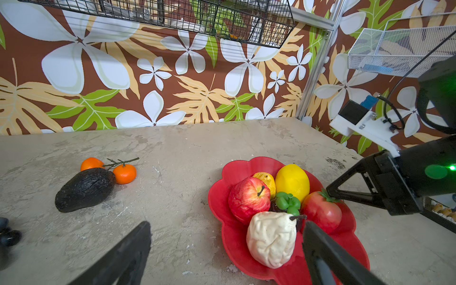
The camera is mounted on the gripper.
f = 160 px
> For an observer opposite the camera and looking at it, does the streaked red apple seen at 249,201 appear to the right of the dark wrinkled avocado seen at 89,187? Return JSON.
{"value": "no"}
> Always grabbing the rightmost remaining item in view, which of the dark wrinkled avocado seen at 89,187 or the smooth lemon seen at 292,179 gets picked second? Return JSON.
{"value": "the dark wrinkled avocado"}
